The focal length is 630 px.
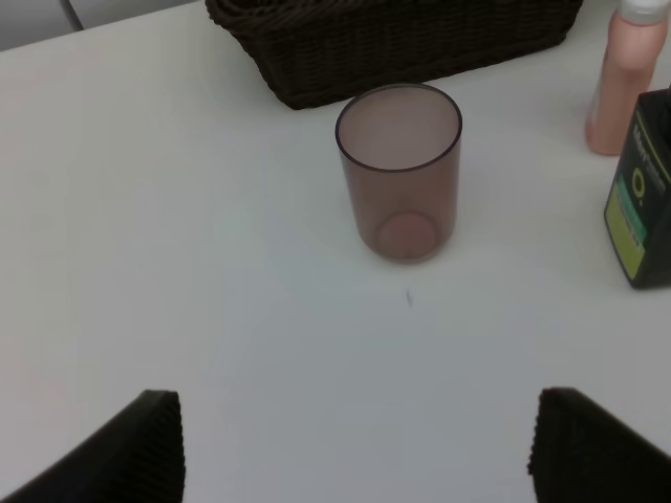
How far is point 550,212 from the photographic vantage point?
41.1cm

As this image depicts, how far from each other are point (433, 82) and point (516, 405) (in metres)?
0.263

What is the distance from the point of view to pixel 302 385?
35.8cm

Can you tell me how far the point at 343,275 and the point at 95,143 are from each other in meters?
0.227

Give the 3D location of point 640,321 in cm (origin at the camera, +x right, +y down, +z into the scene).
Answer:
(16.8, 3.7, 36.2)

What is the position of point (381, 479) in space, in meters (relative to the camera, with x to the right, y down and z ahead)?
(0.020, 0.114, 0.325)

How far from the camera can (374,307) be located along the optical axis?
38.2 cm

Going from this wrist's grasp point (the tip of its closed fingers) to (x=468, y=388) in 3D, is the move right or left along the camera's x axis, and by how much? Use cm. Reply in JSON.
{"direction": "right", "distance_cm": 6.6}

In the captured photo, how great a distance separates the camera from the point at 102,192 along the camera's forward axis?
1.494 ft

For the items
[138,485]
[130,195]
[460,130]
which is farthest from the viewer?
[130,195]

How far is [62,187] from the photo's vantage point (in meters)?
0.461

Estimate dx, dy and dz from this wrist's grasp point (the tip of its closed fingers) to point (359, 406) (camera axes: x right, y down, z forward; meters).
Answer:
(0.006, 0.052, 0.224)

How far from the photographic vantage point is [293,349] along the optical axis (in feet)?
1.218

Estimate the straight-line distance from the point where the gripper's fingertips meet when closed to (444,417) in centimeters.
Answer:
22.9

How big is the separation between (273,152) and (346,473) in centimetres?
23.7

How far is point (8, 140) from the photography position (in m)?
0.492

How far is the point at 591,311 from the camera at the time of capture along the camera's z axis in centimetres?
36.8

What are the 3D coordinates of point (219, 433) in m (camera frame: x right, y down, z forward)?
(-0.066, 0.097, 0.347)

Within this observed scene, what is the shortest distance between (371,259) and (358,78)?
0.148 m

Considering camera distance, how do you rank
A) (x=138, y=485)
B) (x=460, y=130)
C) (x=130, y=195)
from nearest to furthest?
(x=138, y=485) → (x=460, y=130) → (x=130, y=195)

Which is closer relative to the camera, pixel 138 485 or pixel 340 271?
pixel 138 485

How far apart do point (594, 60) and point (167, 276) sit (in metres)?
0.355

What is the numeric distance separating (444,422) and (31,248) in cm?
29.3

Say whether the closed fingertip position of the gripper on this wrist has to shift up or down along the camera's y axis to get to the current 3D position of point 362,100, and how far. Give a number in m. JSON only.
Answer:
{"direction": "up", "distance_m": 0.117}

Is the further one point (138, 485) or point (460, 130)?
point (460, 130)

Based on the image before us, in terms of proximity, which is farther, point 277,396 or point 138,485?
point 277,396

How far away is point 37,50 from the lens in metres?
0.555
